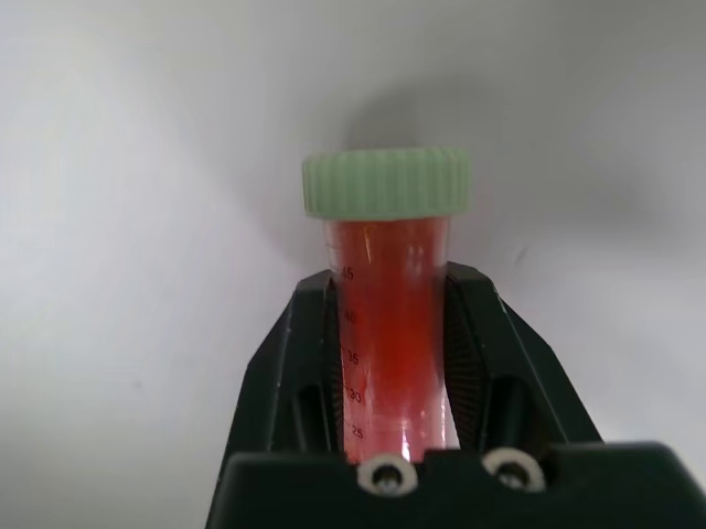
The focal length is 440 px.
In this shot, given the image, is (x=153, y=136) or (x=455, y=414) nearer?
(x=455, y=414)

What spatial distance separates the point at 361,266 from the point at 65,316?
0.094 m

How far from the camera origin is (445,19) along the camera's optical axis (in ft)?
0.307

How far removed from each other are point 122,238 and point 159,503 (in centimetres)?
8.6

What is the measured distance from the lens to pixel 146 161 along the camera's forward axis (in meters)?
0.108

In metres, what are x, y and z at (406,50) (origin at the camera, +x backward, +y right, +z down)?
(-0.095, 0.013, -0.047)

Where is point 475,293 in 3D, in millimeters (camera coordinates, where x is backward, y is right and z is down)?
(-81, 24, 6)

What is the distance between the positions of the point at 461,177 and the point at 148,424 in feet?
0.378

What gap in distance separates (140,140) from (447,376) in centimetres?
9.1

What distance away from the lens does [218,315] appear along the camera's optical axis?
0.385ft

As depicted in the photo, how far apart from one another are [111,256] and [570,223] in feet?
0.383

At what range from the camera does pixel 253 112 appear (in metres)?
0.102

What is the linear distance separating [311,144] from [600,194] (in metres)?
0.068

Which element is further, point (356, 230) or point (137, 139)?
point (137, 139)

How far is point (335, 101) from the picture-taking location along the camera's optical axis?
3.90 inches

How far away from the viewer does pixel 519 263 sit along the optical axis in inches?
3.97

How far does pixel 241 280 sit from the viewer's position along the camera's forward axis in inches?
4.44

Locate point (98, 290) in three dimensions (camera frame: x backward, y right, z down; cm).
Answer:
(-12.0, -6.9, 0.7)

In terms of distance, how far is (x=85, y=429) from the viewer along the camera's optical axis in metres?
0.133

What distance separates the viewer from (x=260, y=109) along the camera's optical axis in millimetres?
102

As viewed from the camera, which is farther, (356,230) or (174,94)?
(174,94)
